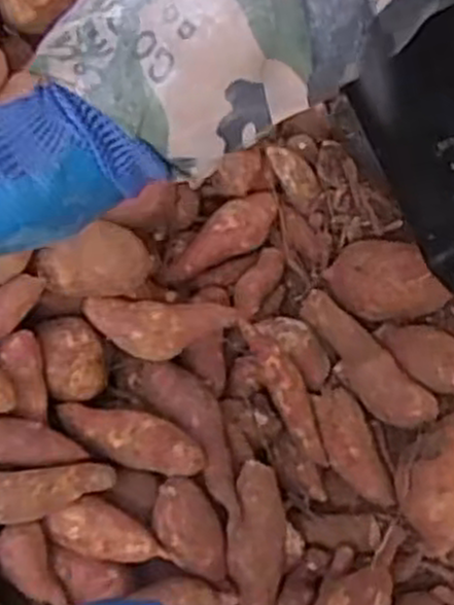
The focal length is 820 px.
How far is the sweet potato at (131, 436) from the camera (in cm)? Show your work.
Endpoints: (61, 424), (203, 455)
Actual size: about 11.5 cm
Apparent size = sqrt((203 - 61)^2 + (455 - 424)^2) = 145 px
Depth = focal length * actual size / apparent size = 820 * 11.5 / 145 = 65.0 cm
